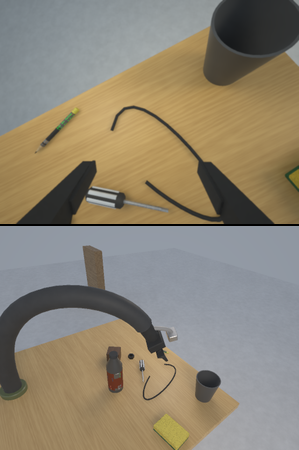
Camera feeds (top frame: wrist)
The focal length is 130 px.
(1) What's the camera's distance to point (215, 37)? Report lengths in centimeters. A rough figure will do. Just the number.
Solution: 15
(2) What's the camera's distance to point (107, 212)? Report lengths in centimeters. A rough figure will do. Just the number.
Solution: 21
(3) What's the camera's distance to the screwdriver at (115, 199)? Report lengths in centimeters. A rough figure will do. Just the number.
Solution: 20
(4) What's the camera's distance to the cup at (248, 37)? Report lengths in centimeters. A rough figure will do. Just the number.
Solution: 20
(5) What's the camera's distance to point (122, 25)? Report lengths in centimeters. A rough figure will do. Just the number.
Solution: 122
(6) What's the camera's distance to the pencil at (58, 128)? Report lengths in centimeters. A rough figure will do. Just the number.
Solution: 25
